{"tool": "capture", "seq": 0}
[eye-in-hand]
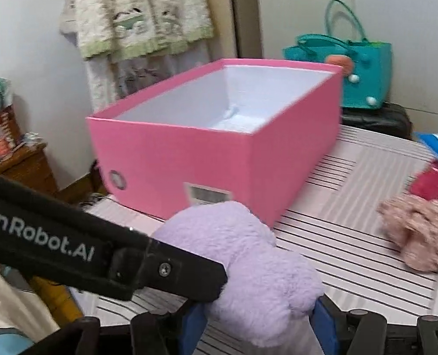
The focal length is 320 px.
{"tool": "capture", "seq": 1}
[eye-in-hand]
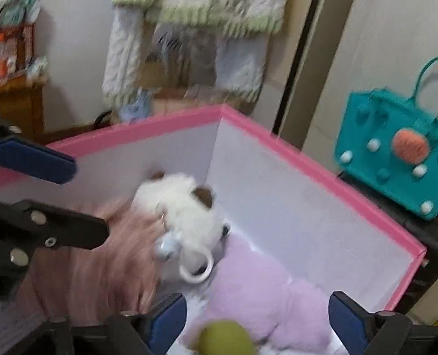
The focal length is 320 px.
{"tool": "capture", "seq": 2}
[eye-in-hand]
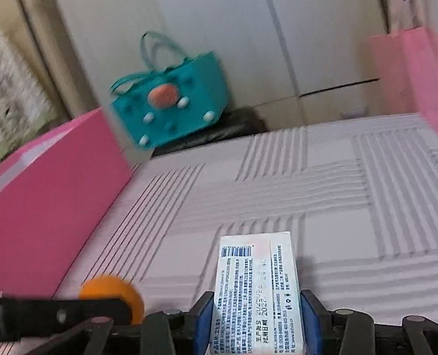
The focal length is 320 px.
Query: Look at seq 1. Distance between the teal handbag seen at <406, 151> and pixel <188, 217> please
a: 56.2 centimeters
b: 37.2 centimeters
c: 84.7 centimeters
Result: a
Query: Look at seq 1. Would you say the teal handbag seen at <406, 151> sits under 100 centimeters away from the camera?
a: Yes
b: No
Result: a
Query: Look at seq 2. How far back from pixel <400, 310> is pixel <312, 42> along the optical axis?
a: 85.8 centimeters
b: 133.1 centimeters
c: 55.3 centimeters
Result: a
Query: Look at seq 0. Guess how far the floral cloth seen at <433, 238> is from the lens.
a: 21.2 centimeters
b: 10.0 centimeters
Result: a
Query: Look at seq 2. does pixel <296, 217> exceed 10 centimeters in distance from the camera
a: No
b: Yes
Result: b
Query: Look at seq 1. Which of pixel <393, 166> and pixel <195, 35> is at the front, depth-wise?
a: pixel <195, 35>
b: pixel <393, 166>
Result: b
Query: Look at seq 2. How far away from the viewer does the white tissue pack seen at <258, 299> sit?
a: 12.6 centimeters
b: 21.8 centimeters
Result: a
